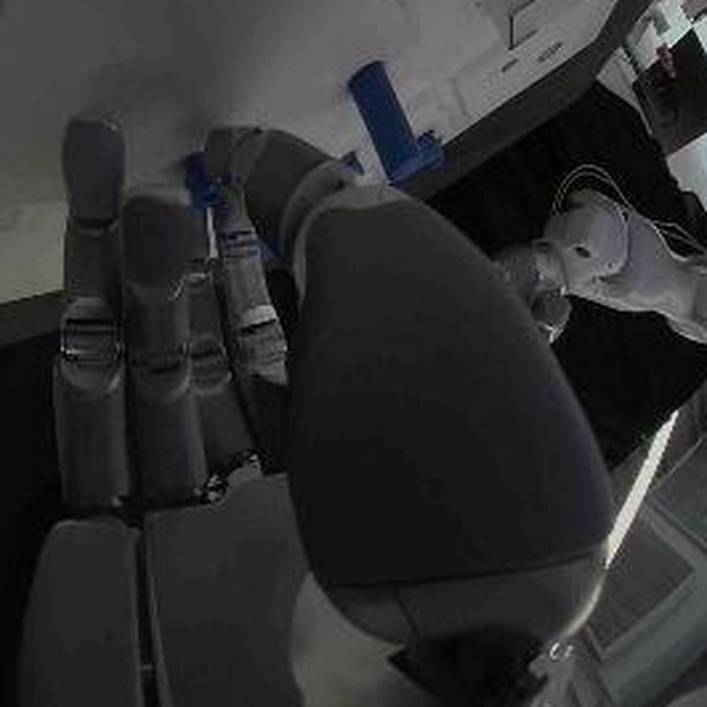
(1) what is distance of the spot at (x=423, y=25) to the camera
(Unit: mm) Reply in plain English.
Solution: Around 127 millimeters.
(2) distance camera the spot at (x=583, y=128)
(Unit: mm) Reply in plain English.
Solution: It's 1089 millimeters away.
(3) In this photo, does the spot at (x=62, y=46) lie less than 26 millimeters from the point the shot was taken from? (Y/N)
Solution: N
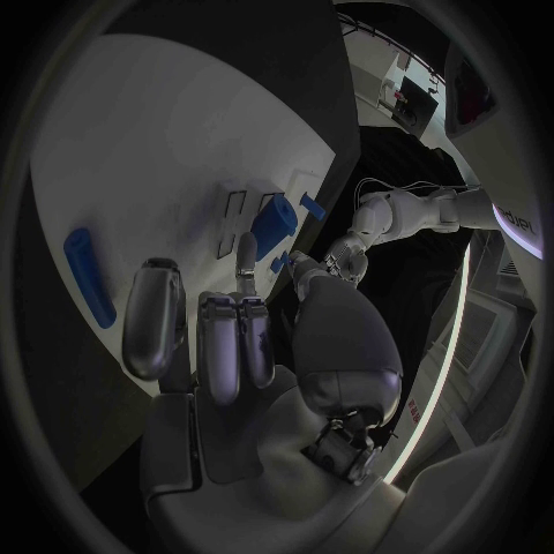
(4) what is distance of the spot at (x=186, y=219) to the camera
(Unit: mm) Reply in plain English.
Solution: Around 99 millimeters.
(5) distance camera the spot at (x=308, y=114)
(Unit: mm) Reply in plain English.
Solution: It's 138 millimeters away.
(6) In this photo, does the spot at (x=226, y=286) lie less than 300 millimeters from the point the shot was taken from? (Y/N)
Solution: Y
